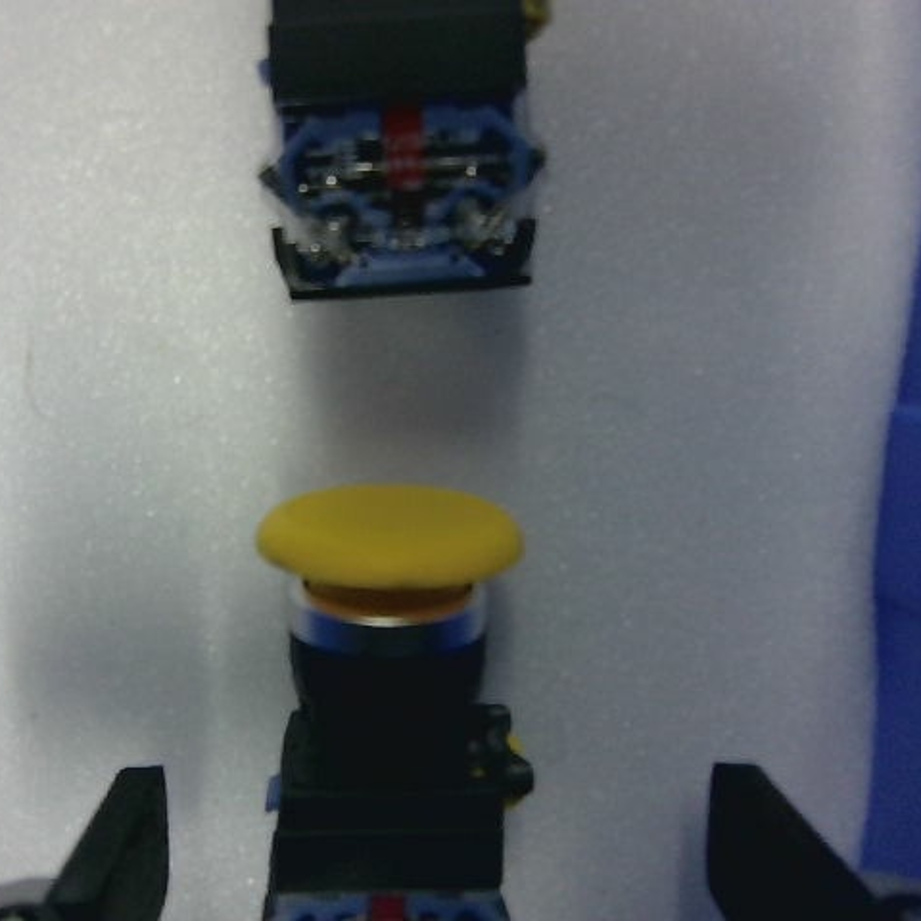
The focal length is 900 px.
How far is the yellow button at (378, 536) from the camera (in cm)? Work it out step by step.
True size ≈ 4.2 cm
Opposite edges: (258, 536), (520, 536)
Size in the image = 520 − 258 = 262 px
Depth = focal length × true size ÷ size in the image = 900 × 4.2 ÷ 262 = 14.4 cm
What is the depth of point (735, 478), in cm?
15.4
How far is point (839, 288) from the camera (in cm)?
14.8
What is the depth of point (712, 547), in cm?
15.6
